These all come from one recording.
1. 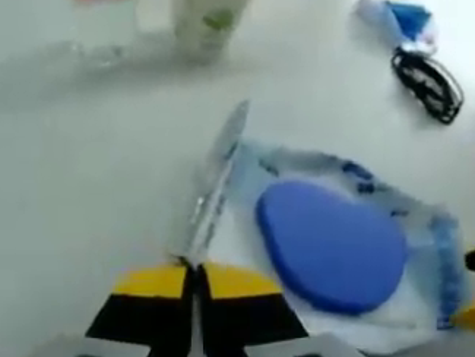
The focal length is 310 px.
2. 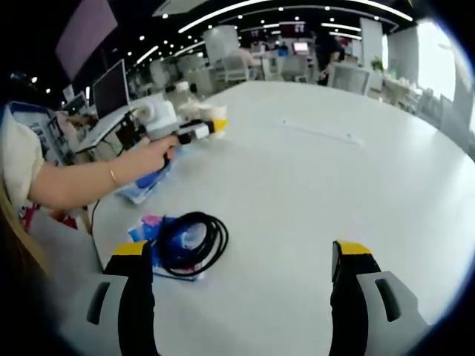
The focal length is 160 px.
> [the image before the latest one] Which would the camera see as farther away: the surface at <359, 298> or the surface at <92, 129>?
surface at <92, 129>
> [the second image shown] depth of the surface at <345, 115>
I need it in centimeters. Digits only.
43
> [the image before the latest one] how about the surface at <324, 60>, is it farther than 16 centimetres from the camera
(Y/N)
Y
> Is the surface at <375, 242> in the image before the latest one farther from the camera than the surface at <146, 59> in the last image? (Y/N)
N
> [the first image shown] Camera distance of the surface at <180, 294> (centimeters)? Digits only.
9
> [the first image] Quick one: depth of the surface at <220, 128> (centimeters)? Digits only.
20
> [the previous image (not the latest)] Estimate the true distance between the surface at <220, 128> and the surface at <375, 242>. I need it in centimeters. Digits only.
12
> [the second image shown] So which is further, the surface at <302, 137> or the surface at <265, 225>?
surface at <302, 137>
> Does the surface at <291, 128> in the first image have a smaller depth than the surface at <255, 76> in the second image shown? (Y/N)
Y
